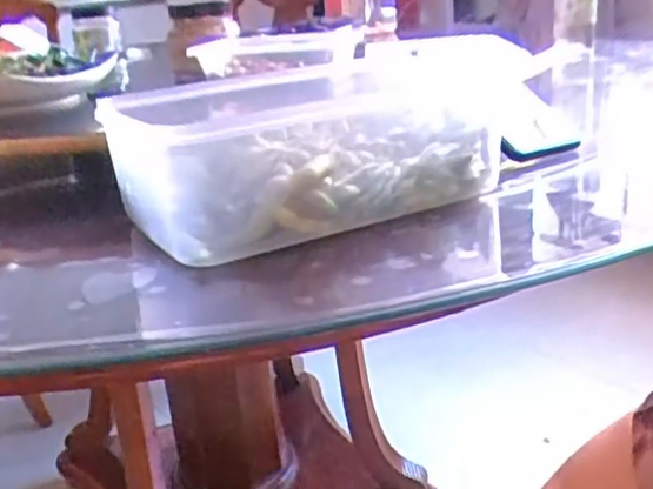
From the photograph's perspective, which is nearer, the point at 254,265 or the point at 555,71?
the point at 254,265

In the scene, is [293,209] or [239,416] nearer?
[293,209]

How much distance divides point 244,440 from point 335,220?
3.665ft

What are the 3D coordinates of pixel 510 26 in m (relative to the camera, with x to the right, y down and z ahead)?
(0.531, -0.632, 2.140)

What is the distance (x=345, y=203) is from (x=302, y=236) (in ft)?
0.11

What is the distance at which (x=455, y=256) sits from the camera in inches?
21.36

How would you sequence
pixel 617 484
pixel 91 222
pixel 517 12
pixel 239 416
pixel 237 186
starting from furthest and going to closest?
1. pixel 517 12
2. pixel 239 416
3. pixel 91 222
4. pixel 237 186
5. pixel 617 484

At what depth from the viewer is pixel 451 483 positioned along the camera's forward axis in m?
1.33

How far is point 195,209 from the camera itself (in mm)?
496

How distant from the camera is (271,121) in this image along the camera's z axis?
435mm

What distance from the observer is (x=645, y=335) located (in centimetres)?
126.9

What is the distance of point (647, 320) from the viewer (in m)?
1.25

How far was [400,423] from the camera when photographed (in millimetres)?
1240

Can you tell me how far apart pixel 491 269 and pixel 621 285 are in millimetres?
714

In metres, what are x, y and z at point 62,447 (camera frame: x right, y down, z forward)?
(-0.561, 0.432, 1.543)

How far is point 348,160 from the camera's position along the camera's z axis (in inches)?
19.28

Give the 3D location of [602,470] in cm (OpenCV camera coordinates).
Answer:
(13.0, 10.6, 34.5)

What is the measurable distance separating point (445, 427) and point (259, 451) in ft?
1.46

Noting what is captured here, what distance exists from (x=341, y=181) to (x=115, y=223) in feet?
0.96

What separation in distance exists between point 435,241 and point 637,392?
0.98 metres

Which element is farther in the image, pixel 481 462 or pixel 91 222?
pixel 481 462

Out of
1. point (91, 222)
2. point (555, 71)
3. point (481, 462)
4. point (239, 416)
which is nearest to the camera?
point (91, 222)

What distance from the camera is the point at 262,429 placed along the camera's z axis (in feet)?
4.92
